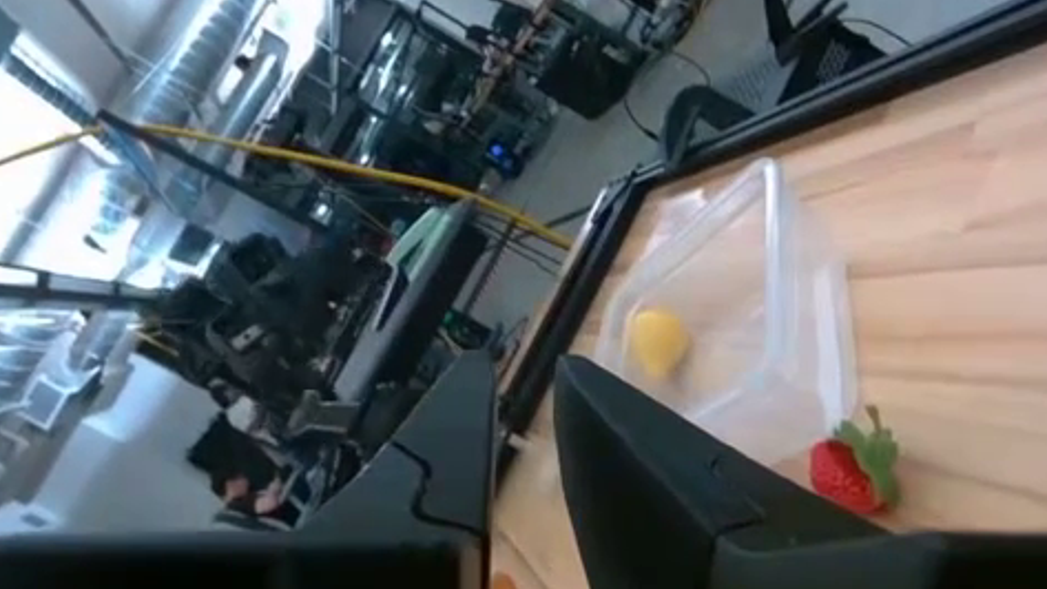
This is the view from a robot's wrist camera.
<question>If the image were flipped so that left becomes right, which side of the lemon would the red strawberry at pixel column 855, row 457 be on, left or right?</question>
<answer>Left.</answer>
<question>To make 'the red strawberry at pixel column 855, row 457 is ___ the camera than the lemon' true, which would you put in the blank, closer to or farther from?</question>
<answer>Closer to.</answer>
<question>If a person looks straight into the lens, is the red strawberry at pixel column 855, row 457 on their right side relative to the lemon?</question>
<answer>No.</answer>
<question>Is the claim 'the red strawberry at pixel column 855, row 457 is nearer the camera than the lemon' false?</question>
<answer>No.</answer>
